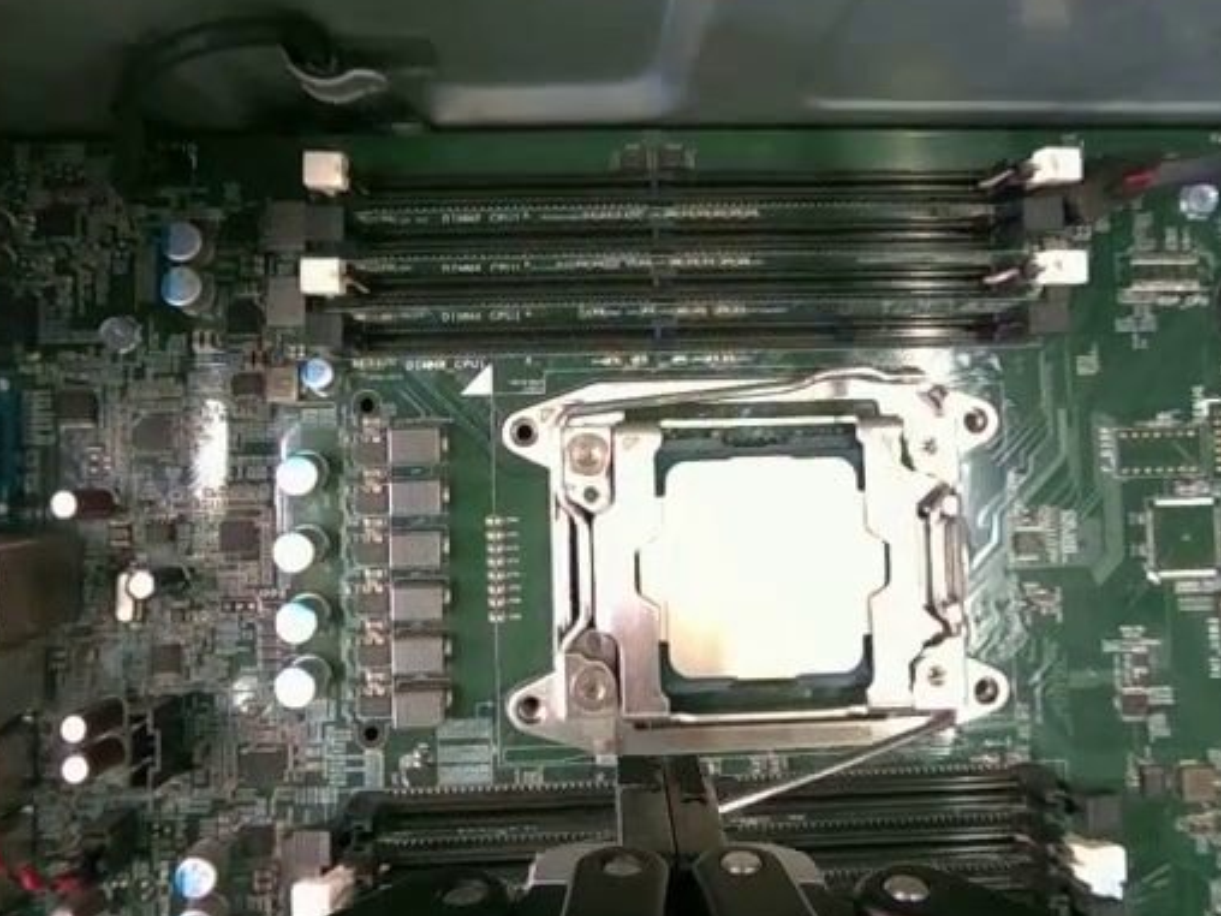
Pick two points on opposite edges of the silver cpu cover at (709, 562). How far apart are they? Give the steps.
Real size ≈ 8.3 cm
Opposite edges: (553, 568), (964, 553)
Size in pixels = sqrt((964 - 553)^2 + (568 - 553)^2) = 411 px
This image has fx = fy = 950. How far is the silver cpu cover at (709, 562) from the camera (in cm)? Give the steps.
Distance from the camera = focal length * real size / size in pixels = 950 * 8.3 / 411 = 19.2 cm
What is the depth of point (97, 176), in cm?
19.4
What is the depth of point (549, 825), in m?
0.19
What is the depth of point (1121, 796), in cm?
17.8
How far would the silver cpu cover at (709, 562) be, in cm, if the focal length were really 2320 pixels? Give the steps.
Distance from the camera = focal length * real size / size in pixels = 2320 * 8.3 / 411 = 46.9 cm
